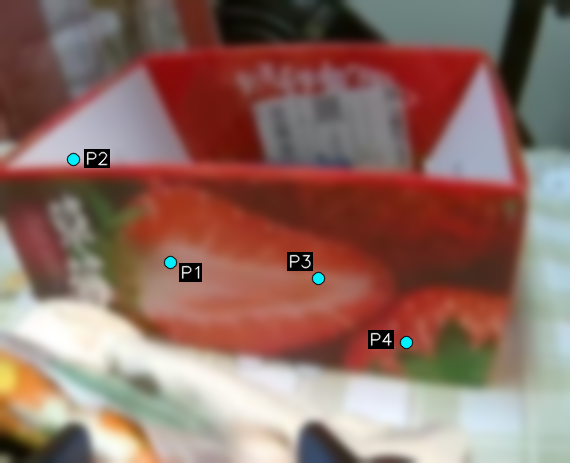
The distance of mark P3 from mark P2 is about 214 millimetres.
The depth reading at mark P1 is 305 millimetres.
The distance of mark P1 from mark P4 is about 138 millimetres.
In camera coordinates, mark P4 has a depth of 291 millimetres.
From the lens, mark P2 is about 385 millimetres away.
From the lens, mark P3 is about 283 millimetres away.
